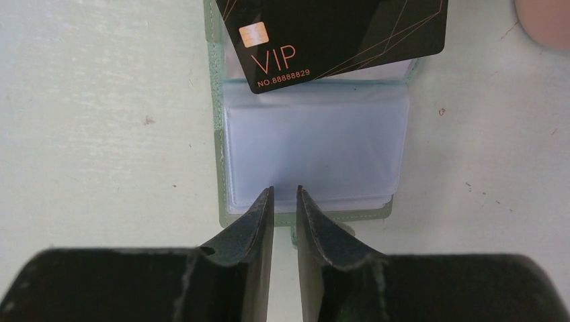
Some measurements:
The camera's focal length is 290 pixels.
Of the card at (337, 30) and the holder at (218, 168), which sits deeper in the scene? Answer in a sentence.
The holder is farther.

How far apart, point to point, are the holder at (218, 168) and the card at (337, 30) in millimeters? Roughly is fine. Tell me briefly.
Roughly 89 mm.

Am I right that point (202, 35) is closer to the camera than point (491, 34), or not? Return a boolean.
True

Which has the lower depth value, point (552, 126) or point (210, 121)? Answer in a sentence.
It's point (210, 121).

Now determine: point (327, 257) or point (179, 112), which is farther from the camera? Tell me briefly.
Point (179, 112), by depth.

